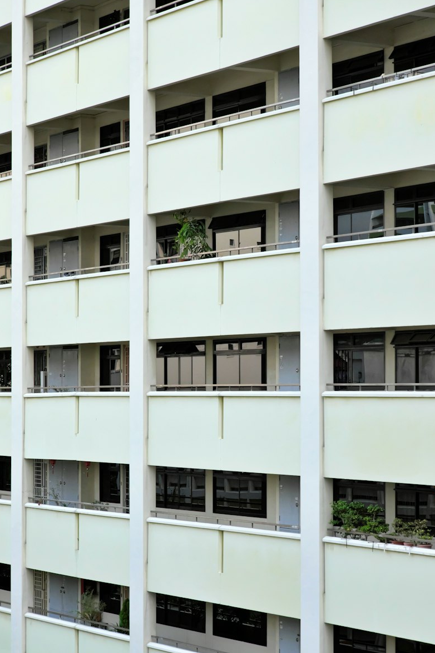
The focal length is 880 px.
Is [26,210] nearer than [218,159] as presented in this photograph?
No

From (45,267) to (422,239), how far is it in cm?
1255

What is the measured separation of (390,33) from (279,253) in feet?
15.3

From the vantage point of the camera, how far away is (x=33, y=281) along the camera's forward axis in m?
23.1

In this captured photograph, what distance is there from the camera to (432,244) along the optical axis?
14.9 metres

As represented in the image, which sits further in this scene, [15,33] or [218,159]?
[15,33]

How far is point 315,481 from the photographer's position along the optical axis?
1621cm

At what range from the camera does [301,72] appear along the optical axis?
55.0ft

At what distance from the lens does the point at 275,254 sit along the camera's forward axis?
1726 centimetres

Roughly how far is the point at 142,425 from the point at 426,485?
21.4 feet

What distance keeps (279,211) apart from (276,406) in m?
4.24

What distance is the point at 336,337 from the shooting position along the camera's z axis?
1793cm

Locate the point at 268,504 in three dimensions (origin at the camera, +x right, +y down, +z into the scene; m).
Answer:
(1.09, 3.80, 18.78)

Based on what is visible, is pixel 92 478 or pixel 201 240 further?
pixel 92 478

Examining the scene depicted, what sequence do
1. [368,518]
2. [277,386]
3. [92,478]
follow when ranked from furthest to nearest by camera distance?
[92,478]
[277,386]
[368,518]

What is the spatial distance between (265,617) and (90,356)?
8159 mm

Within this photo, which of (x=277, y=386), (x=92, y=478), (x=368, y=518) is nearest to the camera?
(x=368, y=518)

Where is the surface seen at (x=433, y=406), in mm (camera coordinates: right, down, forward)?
(3635, 1346, 14728)

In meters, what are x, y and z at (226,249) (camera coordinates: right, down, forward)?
(0.20, -1.75, 20.20)

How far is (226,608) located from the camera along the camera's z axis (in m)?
19.7

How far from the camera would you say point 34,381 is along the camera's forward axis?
2423 cm

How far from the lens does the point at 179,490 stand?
20.8m

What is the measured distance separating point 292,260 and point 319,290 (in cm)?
98
